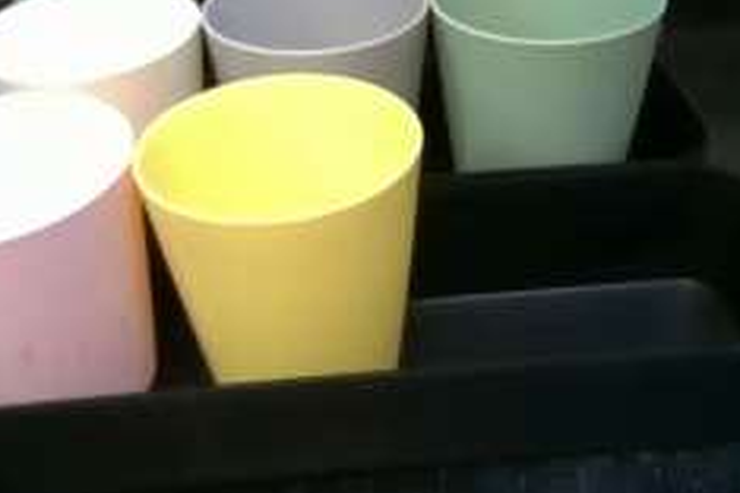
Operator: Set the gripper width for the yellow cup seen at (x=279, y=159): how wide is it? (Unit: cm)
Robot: 6
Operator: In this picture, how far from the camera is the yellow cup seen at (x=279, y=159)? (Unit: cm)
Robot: 30
